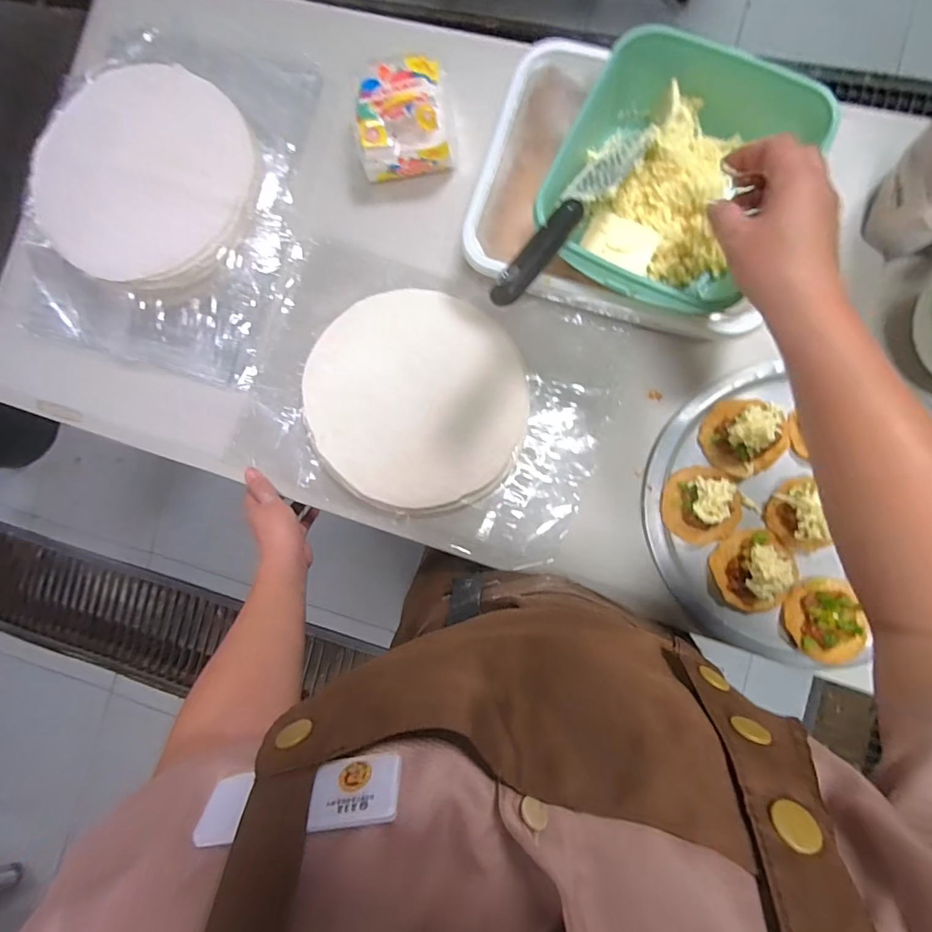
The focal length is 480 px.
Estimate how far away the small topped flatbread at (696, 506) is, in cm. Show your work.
Edges: (659, 506), (742, 506)
Actual size ≈ 8.4 cm
Size in the image = 742 − 659 = 83 px
Distance = focal length × actual size / size in the image = 480 × 8.4 / 83 = 48.6 cm
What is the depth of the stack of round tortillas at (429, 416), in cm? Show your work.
Edges: (302, 402), (529, 402)
Actual size ≈ 25.6 cm
Size in the image = 529 − 302 = 227 px
Distance = focal length × actual size / size in the image = 480 × 25.6 / 227 = 54.1 cm
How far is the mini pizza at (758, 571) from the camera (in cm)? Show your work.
Edges: (707, 571), (797, 571)
Actual size ≈ 8.9 cm
Size in the image = 797 − 707 = 90 px
Distance = focal length × actual size / size in the image = 480 × 8.9 / 90 = 47.5 cm
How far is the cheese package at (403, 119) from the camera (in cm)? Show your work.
Edges: (403, 56), (403, 180)
Actual size ≈ 13.9 cm
Size in the image = 180 − 56 = 124 px
Distance = focal length × actual size / size in the image = 480 × 13.9 / 124 = 53.8 cm
